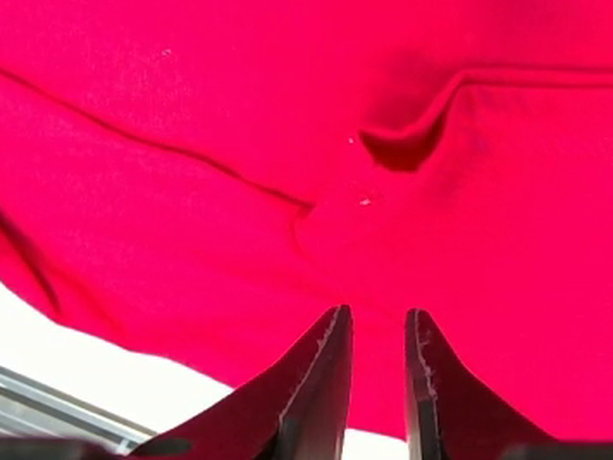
**Question:** For the spot at pixel [243, 359] and the spot at pixel [278, 364], which is farther from the camera?
**Answer:** the spot at pixel [243, 359]

**Question:** What's the z-distance of the spot at pixel [228, 205] from the camera in centimetres?
**Answer:** roughly 24.8 cm

**Question:** Estimate the distance that separates the spot at pixel [243, 359] and the spot at pixel [278, 364]. In centimetres, please.
**Answer:** roughly 18.7 cm

**Question:** From the camera, how far is the spot at pixel [247, 266] in centimetres?
**Answer:** roughly 26.1 cm

